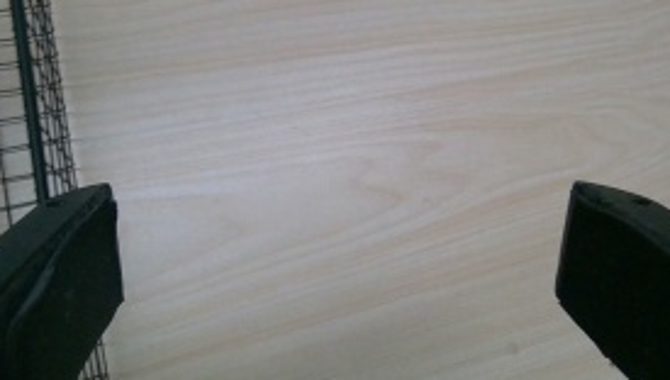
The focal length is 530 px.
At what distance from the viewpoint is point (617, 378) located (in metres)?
0.287

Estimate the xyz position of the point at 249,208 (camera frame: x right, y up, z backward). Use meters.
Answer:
(-0.041, -0.008, -0.247)

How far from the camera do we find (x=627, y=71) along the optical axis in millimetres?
328

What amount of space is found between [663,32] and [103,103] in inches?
13.08

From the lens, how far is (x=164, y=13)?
252mm

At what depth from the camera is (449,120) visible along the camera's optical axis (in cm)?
28.7

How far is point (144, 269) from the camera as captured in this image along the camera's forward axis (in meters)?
0.229

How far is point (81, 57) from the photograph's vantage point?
0.236 metres

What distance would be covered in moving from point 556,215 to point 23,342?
0.923 feet

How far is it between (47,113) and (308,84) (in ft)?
0.405

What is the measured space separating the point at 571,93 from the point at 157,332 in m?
0.257

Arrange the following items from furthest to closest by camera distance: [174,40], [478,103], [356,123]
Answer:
[478,103], [356,123], [174,40]

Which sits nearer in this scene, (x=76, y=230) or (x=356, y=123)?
(x=76, y=230)

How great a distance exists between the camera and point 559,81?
0.313 m

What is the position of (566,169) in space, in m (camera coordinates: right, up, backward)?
(0.126, 0.012, -0.302)

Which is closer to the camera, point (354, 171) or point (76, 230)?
point (76, 230)

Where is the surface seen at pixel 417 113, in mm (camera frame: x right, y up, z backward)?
(43, 41, -282)

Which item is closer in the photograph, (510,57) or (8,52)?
(8,52)

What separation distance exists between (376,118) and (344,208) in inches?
2.00

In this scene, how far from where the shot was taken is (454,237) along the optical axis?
0.275 m

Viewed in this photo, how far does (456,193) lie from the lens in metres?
0.280

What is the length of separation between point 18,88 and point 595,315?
239 mm

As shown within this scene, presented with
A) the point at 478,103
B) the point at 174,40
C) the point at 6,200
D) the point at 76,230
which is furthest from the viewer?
the point at 478,103
